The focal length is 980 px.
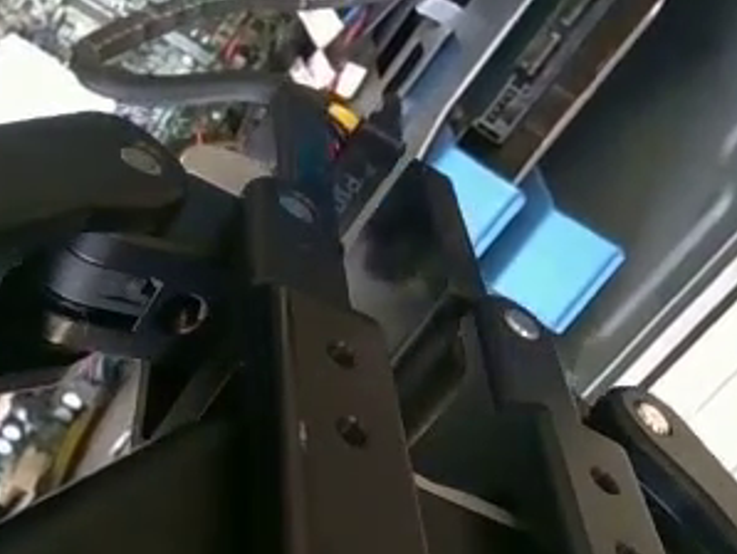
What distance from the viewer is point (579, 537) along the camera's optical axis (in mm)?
89

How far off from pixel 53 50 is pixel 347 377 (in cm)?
27.8

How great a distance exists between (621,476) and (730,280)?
0.132m

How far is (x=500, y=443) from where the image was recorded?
0.108m

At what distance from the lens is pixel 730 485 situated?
4.56 inches

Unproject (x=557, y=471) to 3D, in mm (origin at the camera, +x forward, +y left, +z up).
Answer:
(98, -18, -19)

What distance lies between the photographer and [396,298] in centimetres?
13.9

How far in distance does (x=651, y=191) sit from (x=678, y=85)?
0.037 metres

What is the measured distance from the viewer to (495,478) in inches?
4.21

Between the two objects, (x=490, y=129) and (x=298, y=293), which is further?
(x=490, y=129)

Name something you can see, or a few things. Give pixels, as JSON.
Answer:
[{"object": "disk wire", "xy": [298, 152]}]

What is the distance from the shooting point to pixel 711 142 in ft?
0.824

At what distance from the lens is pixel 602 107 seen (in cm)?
30.9

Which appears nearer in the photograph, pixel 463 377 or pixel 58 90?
pixel 463 377

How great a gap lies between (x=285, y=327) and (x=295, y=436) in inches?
0.58

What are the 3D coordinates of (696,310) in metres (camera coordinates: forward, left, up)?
(0.225, -0.073, -0.007)

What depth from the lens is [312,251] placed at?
11.0cm

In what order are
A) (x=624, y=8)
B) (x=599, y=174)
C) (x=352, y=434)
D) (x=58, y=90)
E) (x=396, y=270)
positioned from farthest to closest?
(x=58, y=90)
(x=599, y=174)
(x=624, y=8)
(x=396, y=270)
(x=352, y=434)
